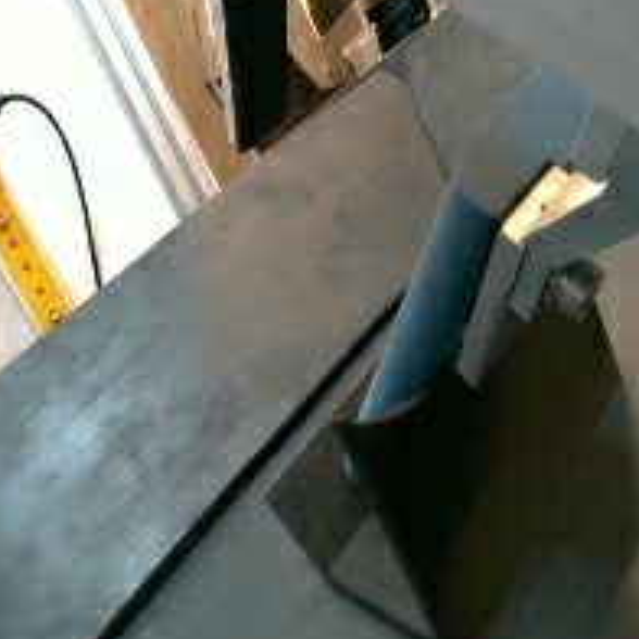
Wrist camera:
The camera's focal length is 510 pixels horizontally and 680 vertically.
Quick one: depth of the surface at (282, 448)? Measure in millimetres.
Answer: The depth is 377 millimetres.
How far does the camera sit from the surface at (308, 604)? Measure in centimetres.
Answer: Approximately 23.0 centimetres.
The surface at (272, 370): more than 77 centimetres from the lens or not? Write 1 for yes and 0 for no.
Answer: 0
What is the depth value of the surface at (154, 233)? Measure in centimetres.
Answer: 57.5 centimetres, roughly.
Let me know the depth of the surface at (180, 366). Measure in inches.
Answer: The camera is 16.1 inches from the surface at (180, 366).
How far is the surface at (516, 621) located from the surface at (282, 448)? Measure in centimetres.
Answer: approx 23.5 centimetres
